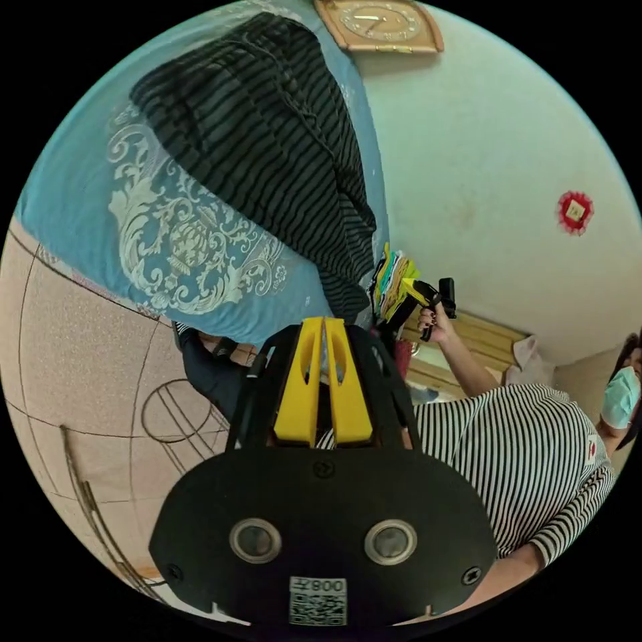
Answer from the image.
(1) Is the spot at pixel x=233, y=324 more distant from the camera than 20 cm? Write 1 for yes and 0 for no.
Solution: 1
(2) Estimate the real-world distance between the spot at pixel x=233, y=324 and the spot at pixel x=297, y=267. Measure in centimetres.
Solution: 24.8 cm
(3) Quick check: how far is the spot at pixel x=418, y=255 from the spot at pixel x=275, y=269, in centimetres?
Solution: 135.5 cm
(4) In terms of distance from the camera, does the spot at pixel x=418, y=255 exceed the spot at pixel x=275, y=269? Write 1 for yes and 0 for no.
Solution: 1
